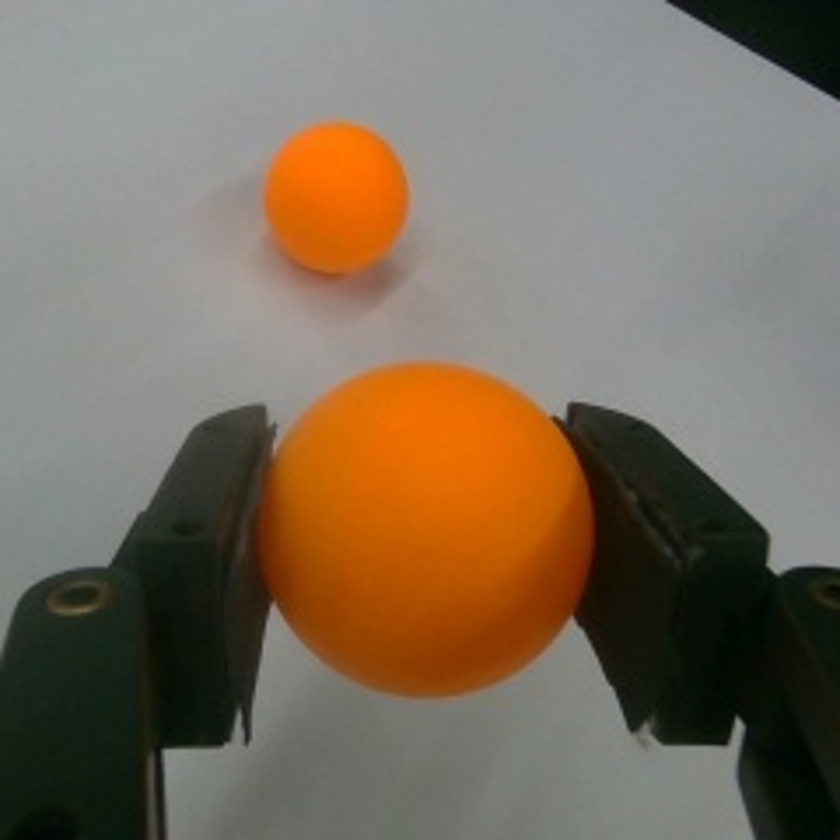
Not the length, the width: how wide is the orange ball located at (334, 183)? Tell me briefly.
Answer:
Approximately 1.5 inches.
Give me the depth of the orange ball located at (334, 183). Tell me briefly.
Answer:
About 7.6 inches.
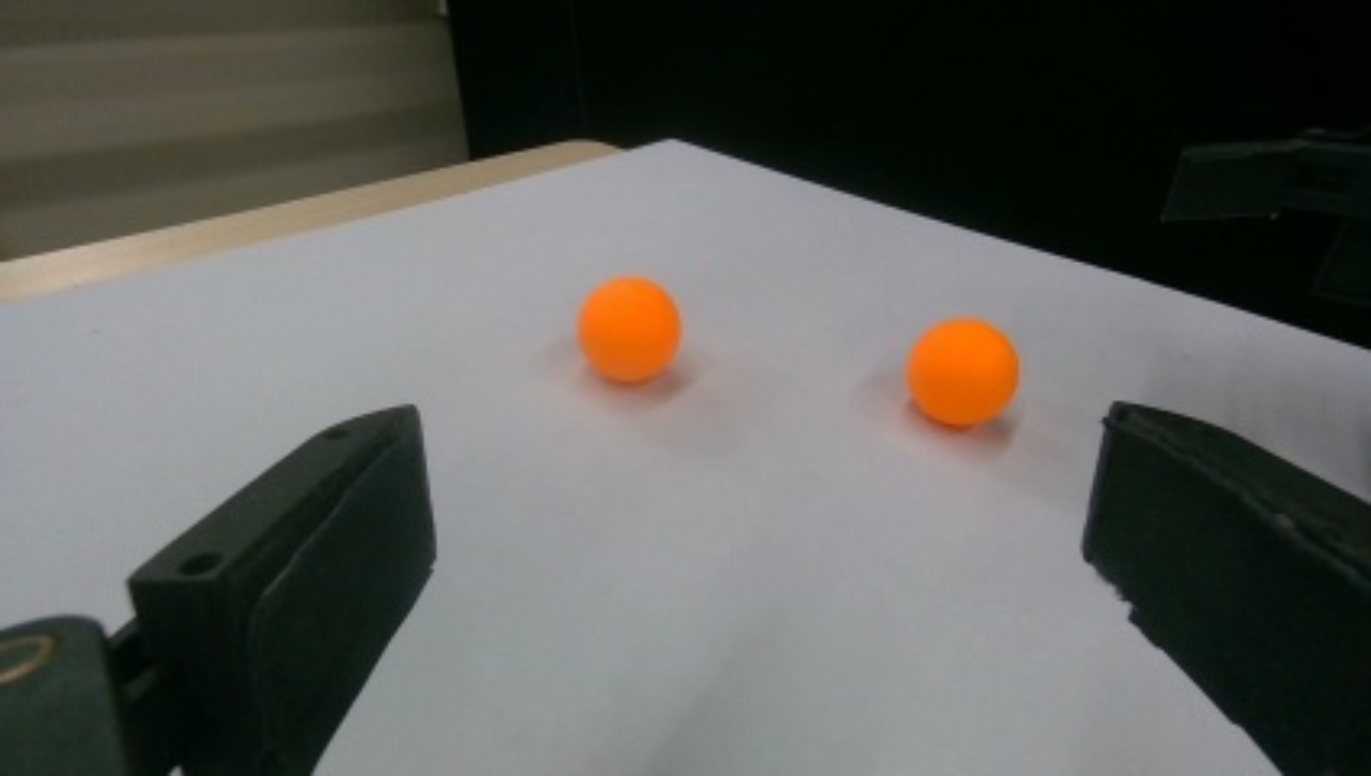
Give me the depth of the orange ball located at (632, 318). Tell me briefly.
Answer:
About 10.1 inches.
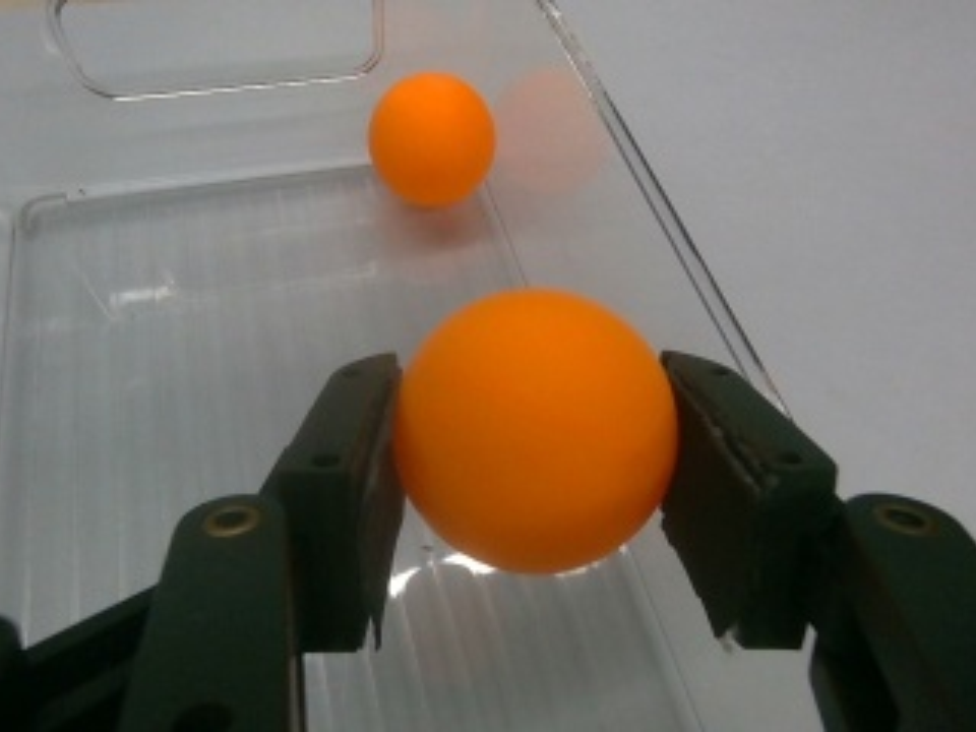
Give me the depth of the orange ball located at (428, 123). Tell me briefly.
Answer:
About 7.7 inches.
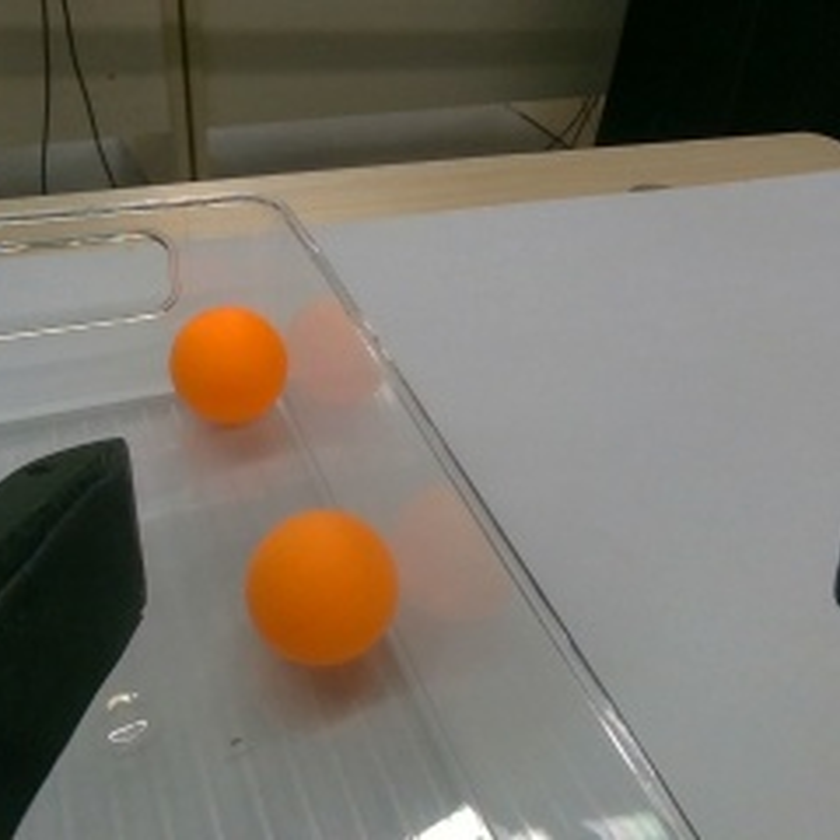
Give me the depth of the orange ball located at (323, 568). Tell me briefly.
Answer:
About 7.4 inches.
